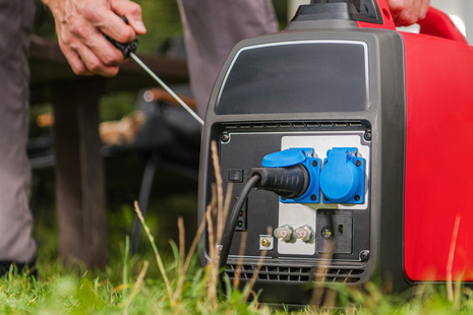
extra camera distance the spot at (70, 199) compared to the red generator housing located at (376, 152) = 1.2 m.
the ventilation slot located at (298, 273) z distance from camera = 1.7 m.
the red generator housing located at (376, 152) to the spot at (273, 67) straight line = 0.2 m.
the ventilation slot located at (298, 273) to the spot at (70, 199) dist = 1.3 m.
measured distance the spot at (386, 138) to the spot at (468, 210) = 0.2 m.
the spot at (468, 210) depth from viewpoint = 1.7 m.
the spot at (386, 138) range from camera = 1.7 m.
